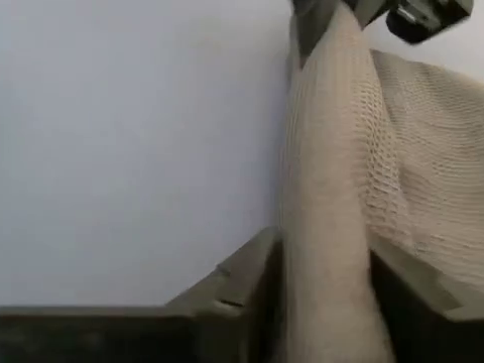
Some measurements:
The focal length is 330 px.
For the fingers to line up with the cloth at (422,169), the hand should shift 0.056 m right.
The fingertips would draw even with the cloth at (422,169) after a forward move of 0.055 m.
